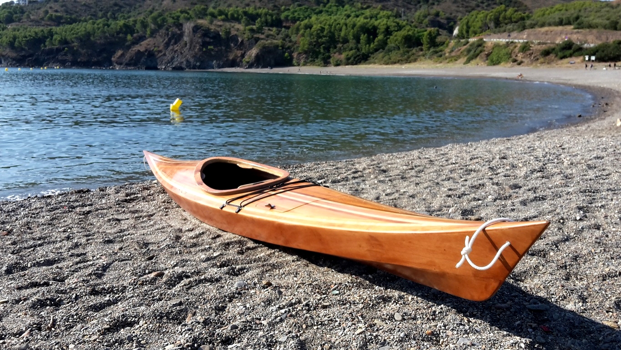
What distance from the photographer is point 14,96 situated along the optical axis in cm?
3353

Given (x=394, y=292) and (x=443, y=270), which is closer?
(x=443, y=270)

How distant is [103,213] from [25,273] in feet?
7.60

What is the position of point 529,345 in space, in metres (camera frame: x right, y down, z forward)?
(1.64, 1.27, 3.30)

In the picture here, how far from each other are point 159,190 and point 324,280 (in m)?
4.76

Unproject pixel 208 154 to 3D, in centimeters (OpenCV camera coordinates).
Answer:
(-302, -60, 1301)

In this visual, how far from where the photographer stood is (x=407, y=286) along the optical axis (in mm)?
4184

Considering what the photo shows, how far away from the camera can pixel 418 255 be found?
11.7 ft

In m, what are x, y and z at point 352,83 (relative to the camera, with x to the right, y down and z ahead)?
(4.91, -10.74, 51.59)

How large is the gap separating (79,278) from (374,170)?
621cm

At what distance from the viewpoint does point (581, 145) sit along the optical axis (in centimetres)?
1079

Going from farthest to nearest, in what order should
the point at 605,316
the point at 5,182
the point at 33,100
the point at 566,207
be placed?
the point at 33,100 > the point at 5,182 > the point at 566,207 > the point at 605,316

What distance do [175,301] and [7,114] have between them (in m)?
23.6

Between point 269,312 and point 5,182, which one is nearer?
point 269,312

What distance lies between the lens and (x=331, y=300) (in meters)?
4.00

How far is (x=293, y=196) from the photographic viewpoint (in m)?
5.22

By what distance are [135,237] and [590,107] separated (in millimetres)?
23626

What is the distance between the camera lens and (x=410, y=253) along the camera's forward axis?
3623 mm

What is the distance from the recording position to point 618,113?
18766 mm

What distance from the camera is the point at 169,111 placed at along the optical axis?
976 inches

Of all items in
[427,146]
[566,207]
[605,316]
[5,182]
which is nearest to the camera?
[605,316]

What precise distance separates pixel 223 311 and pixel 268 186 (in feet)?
6.78

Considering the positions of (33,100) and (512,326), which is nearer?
(512,326)
